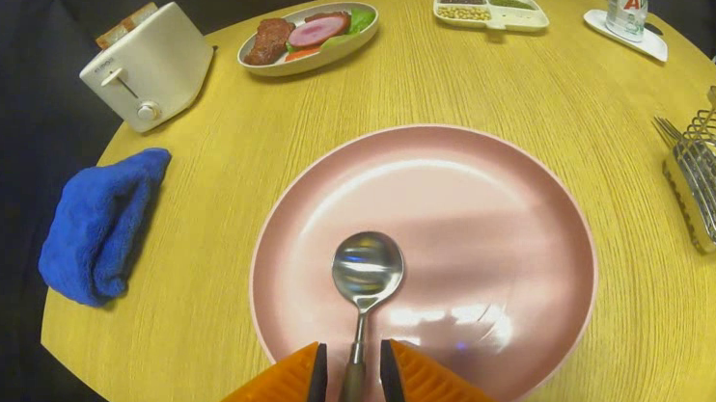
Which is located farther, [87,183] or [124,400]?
[87,183]

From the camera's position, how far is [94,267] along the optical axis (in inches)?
7.97

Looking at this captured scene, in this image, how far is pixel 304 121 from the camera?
0.940 feet

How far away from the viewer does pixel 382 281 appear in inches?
6.92

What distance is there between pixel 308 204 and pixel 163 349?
0.18m

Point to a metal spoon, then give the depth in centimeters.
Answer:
[366,268], 18.0 centimeters

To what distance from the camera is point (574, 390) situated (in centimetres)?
11.6

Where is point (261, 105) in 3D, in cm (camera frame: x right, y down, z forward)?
(-10.5, -12.2, 32.2)

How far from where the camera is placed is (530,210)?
0.17m

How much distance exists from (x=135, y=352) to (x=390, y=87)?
0.37 meters

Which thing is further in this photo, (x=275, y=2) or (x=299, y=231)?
(x=275, y=2)

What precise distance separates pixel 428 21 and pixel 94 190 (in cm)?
45.2

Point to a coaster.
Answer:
(645, 46)

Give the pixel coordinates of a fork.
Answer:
(668, 125)

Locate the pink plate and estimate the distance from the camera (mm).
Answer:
(499, 210), 181 mm

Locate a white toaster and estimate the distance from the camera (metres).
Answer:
[147, 67], 0.275 metres

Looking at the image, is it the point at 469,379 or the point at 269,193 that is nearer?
the point at 469,379

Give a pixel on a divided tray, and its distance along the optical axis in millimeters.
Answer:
(491,10), 327 millimeters

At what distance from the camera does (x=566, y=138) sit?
0.21m

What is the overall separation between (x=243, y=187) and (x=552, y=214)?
0.24 meters

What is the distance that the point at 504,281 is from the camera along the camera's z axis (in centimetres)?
16.1

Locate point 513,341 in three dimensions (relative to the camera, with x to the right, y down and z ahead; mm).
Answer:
(87, 87, 142)

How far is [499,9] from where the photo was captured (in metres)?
0.33
